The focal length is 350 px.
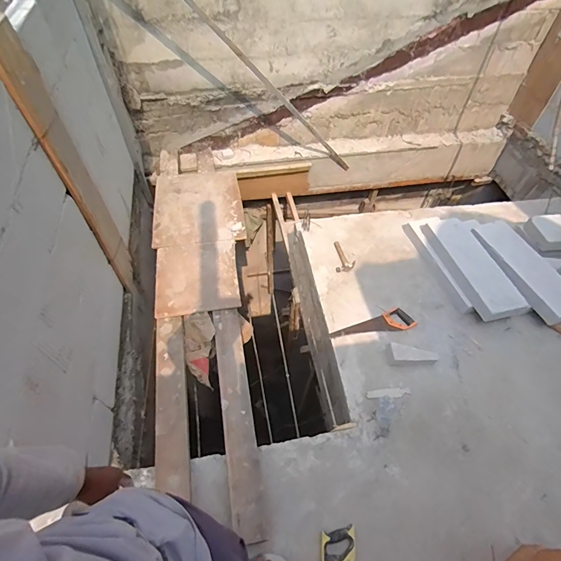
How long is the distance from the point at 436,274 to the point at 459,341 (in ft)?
1.229

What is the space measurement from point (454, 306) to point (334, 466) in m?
0.961

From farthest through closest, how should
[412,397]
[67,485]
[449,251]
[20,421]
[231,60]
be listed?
1. [231,60]
2. [449,251]
3. [412,397]
4. [20,421]
5. [67,485]

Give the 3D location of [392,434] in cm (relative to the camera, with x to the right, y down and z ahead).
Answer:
(43.9, 60.6, 137.1)

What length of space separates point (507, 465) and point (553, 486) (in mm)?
161

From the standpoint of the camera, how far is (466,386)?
1508mm

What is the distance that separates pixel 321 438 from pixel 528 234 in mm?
1605

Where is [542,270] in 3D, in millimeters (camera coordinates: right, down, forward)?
(1312, -51, 1749)

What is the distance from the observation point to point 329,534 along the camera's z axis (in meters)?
1.175

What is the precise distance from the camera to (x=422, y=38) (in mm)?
2309

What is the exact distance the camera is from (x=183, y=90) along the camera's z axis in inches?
89.91

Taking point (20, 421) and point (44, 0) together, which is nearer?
point (20, 421)

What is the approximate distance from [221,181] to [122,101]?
0.783 m

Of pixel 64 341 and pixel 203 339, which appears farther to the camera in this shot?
pixel 203 339

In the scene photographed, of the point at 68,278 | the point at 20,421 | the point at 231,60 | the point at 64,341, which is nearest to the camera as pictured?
the point at 20,421

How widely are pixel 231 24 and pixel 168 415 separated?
214.5cm

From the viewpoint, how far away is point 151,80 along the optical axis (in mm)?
2170

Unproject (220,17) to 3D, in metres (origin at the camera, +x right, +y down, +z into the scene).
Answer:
(-0.342, -1.502, 2.006)

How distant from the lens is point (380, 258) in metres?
1.934

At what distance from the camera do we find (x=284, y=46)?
2219mm

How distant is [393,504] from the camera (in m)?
1.240

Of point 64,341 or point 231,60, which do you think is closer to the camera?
point 64,341

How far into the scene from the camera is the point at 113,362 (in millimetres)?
1424
